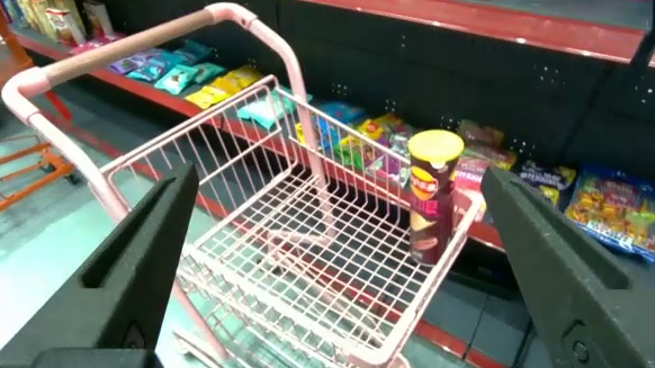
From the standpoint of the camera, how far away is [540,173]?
0.859 m

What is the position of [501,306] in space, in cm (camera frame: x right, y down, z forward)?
(49.6, 35.0, 103.6)

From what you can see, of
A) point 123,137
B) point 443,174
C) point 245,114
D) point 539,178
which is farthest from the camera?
point 123,137

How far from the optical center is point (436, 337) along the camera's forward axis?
3.278ft

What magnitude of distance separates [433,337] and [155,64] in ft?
4.111

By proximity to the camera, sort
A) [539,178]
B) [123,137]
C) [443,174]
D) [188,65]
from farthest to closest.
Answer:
1. [123,137]
2. [188,65]
3. [539,178]
4. [443,174]

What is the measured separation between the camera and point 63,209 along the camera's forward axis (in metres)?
1.499

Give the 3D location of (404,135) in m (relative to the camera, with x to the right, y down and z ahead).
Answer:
(0.209, -0.130, 0.988)

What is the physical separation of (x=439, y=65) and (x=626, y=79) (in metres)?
0.373

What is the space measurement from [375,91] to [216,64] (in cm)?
61.1

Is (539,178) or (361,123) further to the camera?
(361,123)

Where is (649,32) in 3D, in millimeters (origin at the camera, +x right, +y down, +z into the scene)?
(440, -207, 513)

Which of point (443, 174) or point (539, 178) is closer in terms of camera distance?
point (443, 174)

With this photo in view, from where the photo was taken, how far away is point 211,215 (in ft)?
4.684

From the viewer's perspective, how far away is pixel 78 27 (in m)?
1.486

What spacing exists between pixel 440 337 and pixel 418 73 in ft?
2.350

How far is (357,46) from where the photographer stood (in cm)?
101.5

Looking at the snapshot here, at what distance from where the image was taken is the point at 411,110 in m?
1.040

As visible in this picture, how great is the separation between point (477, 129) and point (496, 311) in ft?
1.679

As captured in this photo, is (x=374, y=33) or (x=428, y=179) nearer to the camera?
(x=428, y=179)

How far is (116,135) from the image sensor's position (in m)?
1.768

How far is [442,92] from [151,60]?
1.005m

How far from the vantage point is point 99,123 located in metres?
1.850
